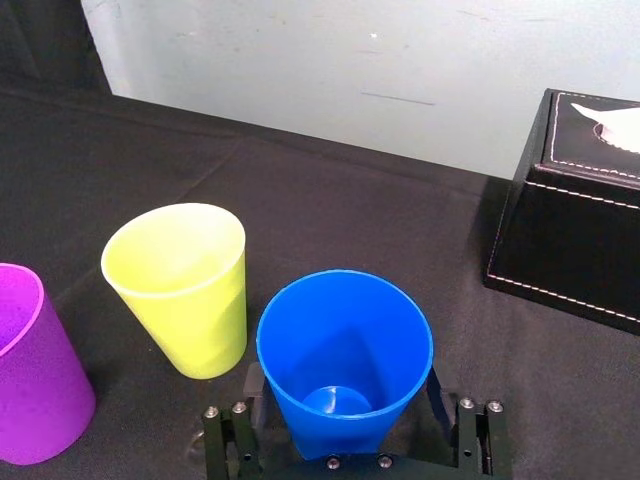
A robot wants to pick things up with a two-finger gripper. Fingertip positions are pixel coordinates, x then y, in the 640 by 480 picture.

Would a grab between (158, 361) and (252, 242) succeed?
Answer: Yes

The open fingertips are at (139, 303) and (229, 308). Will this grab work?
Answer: No

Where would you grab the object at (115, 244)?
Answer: [[99, 316], [268, 260]]

